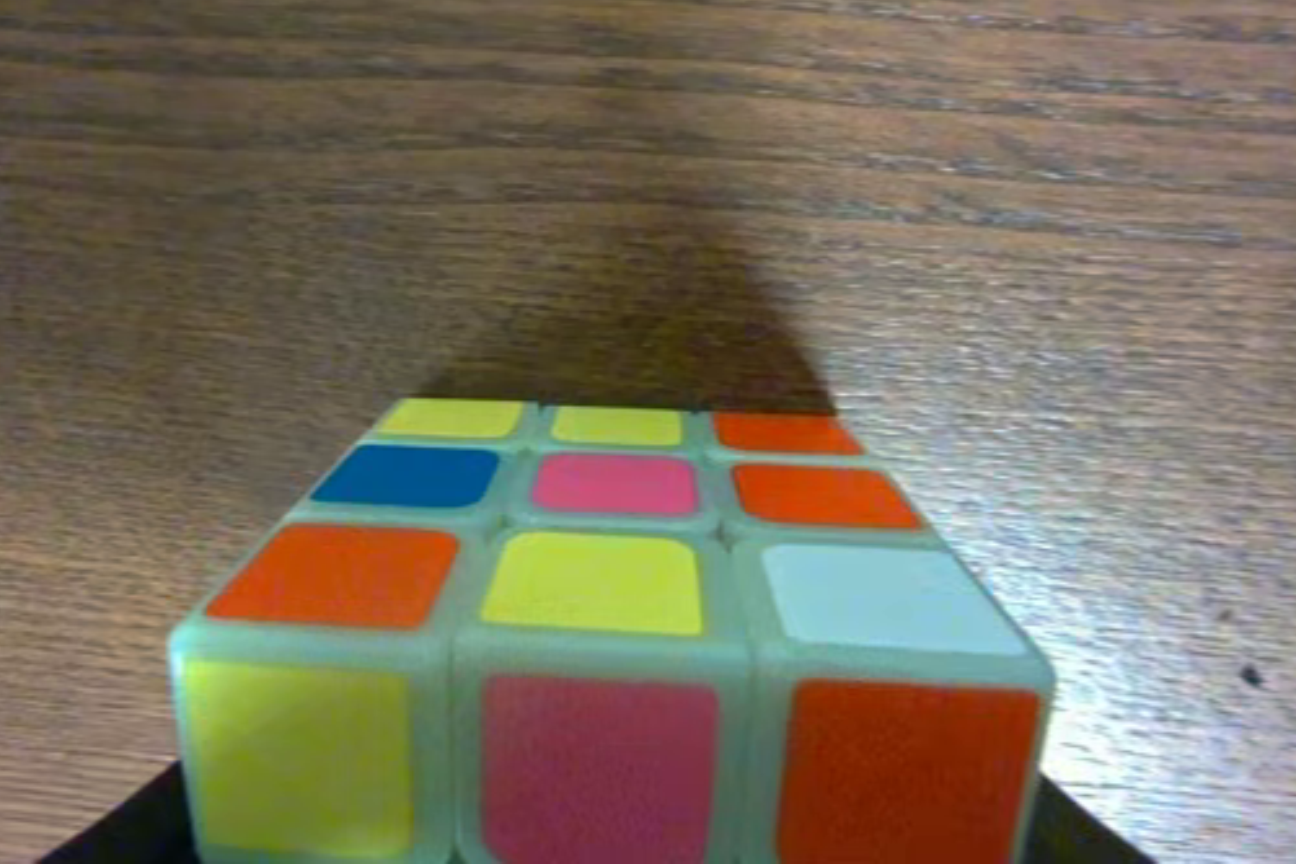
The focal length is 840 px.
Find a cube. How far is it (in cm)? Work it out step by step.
Location: (598, 648)
Endpoints: (456, 695), (746, 695)
Size in pixels = 746 - 456 = 290 px
Physical size ~ 1.9 cm
Distance = focal length * physical size / size in pixels = 840 * 1.9 / 290 = 5.5 cm
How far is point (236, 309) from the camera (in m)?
0.11
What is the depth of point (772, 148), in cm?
9.8
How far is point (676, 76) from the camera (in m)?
0.10
